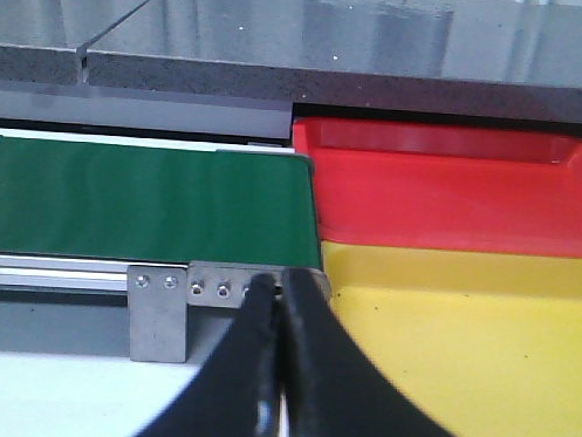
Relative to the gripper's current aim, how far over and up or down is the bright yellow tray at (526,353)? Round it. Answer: 6 in right, 7 in down
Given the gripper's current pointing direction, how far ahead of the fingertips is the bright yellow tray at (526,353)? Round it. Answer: 8 in
